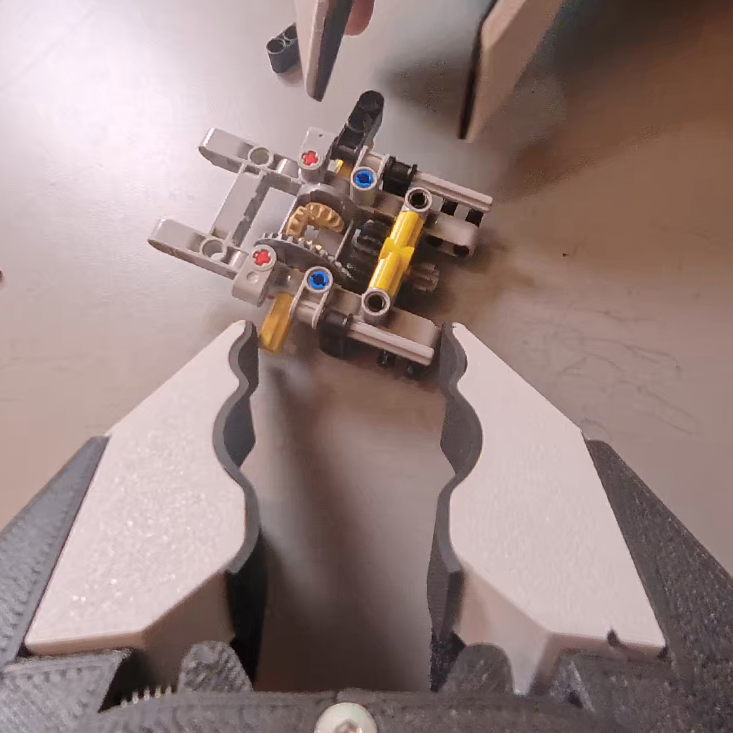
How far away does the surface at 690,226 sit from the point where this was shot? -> Somewhere near 16.4 centimeters.
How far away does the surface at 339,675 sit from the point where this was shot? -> Somewhere near 13.0 centimeters.
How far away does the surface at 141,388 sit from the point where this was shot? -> Somewhere near 15.9 centimeters.
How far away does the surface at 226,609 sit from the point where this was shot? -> Somewhere near 6.9 centimeters.
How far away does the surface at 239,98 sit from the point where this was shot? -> Somewhere near 19.2 centimeters.
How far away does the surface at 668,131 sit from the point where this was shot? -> Somewhere near 17.5 centimeters.
